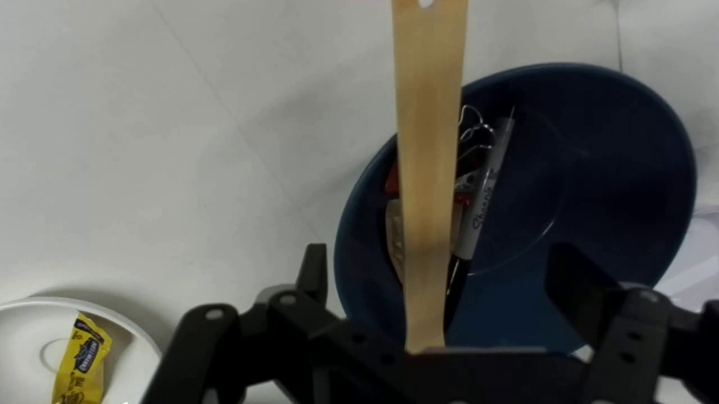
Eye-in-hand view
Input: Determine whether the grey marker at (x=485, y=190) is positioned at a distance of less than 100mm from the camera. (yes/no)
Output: No
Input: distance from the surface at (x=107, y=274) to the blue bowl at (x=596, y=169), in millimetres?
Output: 300mm
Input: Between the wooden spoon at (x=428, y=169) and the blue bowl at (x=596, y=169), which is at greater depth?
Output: The blue bowl
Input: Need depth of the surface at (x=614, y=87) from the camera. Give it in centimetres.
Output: 17.6cm
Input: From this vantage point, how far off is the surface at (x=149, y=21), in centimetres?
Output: 19.2cm
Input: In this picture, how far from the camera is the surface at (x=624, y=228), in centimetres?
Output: 23.2cm
